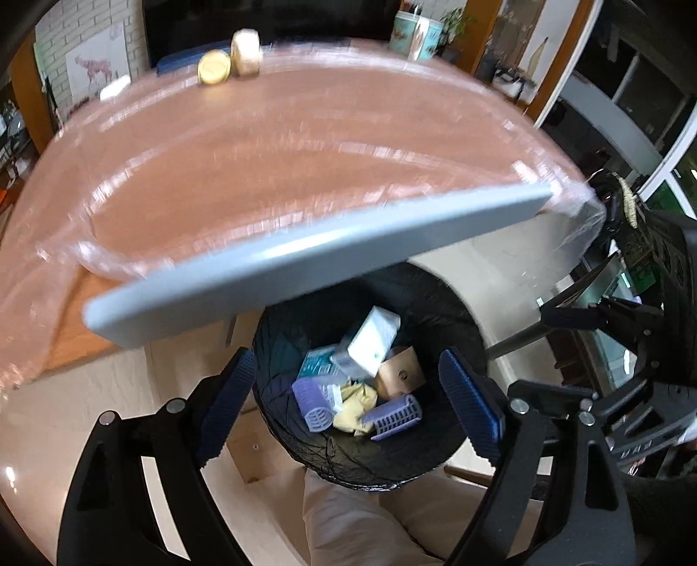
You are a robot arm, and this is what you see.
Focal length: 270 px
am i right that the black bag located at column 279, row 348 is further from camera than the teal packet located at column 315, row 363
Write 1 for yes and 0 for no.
0
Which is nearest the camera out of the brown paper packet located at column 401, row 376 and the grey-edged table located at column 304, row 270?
The grey-edged table
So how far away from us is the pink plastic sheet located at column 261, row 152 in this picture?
~14.7 cm
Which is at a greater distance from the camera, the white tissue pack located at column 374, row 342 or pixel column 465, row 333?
The white tissue pack located at column 374, row 342
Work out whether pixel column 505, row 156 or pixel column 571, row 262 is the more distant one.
Pixel column 571, row 262
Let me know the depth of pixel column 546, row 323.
~17.5 cm
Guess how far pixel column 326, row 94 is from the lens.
~19.9 cm
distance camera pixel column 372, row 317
~33.2 cm
